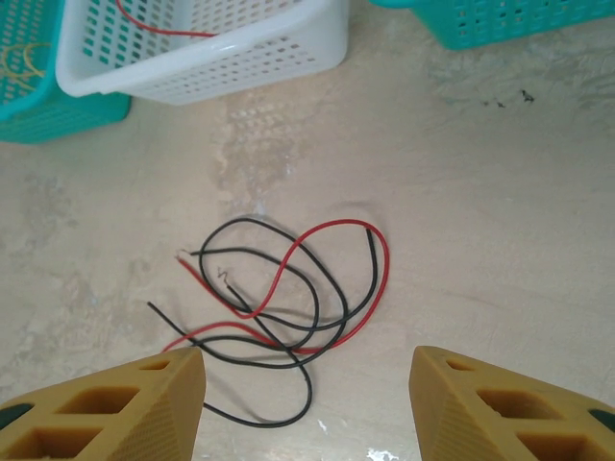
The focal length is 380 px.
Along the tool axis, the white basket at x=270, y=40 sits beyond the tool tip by 7.5 inches.
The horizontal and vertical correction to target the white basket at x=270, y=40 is 1.0 inches left and 2.8 inches up.
